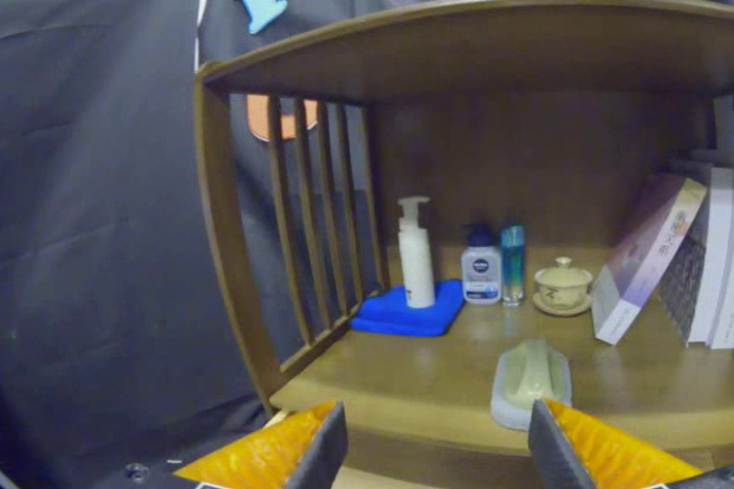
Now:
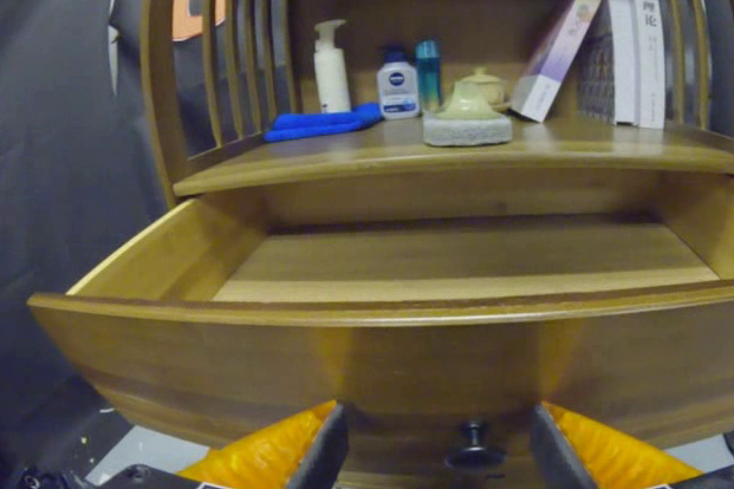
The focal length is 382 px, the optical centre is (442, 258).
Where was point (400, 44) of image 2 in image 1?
[485, 223]
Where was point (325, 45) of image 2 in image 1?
[409, 224]
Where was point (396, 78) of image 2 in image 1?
[480, 265]
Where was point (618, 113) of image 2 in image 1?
[693, 334]
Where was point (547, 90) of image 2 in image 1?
[626, 315]
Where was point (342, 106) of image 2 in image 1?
[425, 297]
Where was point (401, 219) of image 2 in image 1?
hidden
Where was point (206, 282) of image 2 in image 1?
hidden
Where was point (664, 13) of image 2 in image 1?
out of view
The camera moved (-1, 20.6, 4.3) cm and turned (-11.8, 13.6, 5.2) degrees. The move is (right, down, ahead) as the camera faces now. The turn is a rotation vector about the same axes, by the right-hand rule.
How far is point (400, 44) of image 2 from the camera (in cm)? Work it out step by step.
Match in image 1: (485, 223)
Lens distortion: too large to triangulate
Estimated depth ≈ 50.9 cm
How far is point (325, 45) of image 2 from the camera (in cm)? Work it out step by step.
Match in image 1: (409, 224)
Lens distortion: too large to triangulate
Estimated depth ≈ 45.1 cm
